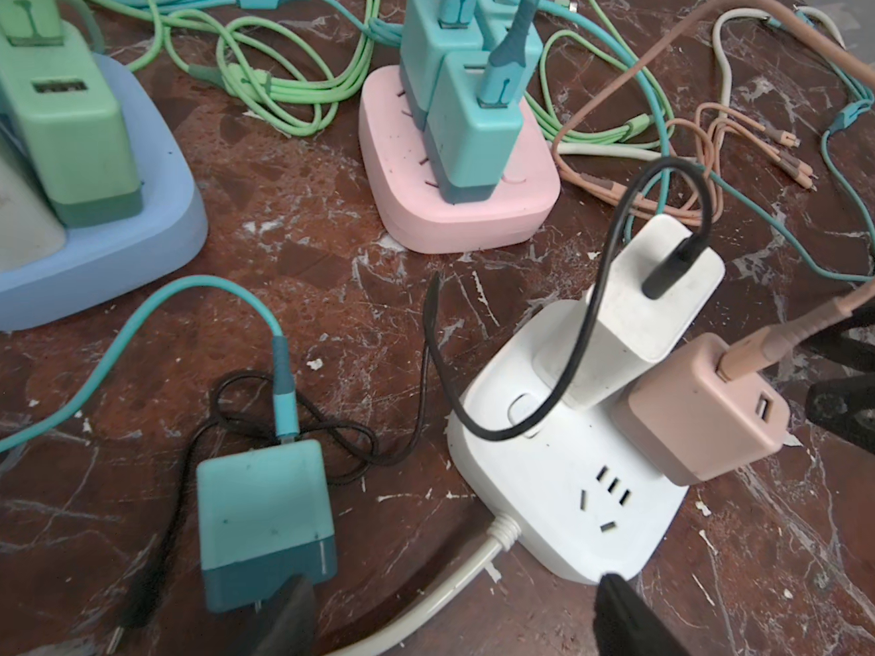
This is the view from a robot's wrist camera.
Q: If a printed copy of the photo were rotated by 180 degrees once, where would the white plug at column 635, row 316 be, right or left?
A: left
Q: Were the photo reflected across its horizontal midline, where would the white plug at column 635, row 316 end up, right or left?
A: right
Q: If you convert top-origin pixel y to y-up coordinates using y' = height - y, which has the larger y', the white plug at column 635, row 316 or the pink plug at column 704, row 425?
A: the white plug
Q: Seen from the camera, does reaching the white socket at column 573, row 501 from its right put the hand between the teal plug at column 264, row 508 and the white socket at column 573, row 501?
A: no
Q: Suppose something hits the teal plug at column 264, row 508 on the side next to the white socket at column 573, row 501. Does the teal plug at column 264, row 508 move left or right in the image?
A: left
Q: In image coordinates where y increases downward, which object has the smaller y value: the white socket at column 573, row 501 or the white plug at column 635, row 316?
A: the white plug
